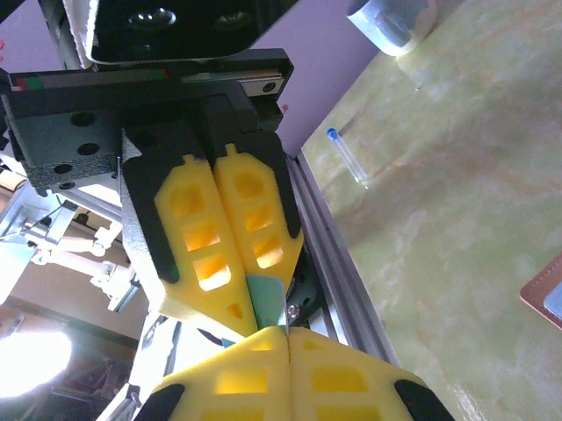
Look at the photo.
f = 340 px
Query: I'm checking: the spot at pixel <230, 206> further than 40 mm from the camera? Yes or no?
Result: yes
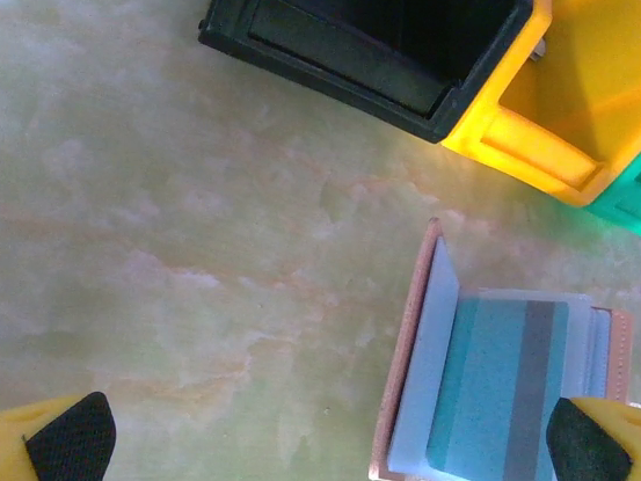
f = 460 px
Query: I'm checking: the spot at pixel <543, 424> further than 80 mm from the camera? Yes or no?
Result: yes
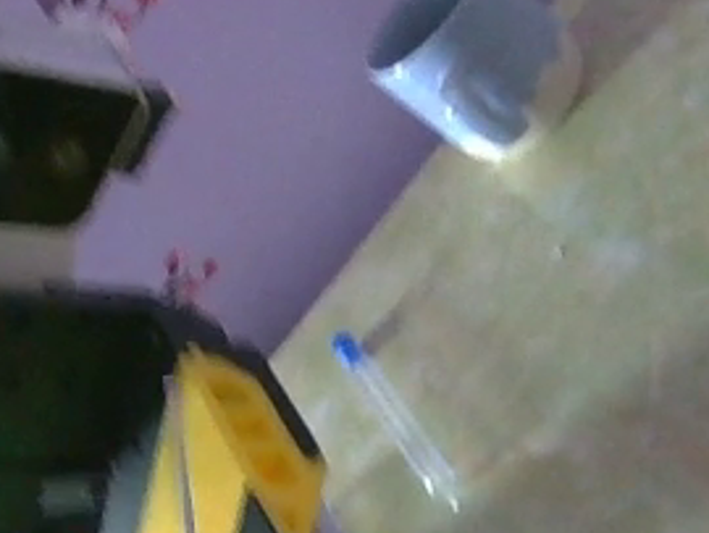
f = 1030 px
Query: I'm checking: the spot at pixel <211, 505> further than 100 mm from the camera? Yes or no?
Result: yes
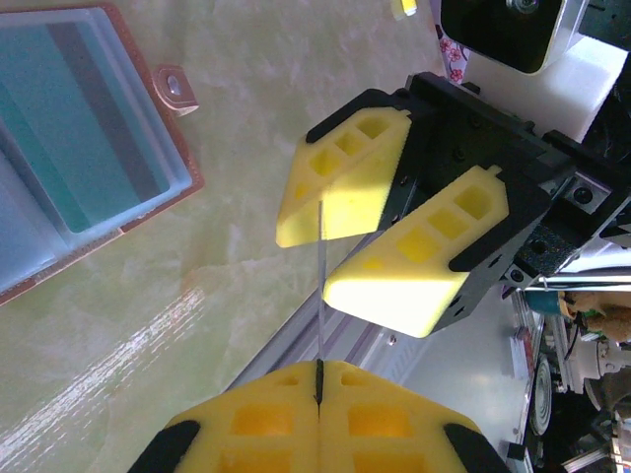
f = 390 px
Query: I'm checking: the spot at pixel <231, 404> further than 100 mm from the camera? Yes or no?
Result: no
